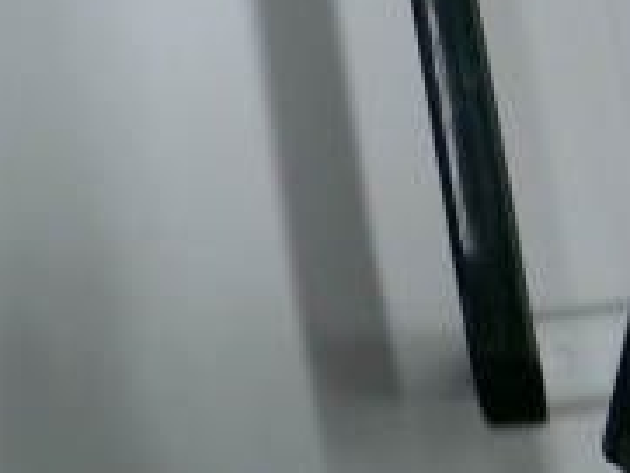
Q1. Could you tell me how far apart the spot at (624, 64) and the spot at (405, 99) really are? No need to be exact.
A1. 83 mm

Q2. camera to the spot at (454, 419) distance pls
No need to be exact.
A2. 268 mm

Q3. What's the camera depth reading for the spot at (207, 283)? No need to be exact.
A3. 257 mm

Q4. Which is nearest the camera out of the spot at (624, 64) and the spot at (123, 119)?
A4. The spot at (123, 119)

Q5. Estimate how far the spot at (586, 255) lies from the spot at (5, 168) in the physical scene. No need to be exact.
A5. 206 mm

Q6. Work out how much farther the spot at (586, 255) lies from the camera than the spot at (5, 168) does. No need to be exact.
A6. 41 mm

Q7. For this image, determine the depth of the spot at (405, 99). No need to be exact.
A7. 282 mm

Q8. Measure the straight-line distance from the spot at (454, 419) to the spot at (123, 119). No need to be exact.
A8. 153 mm

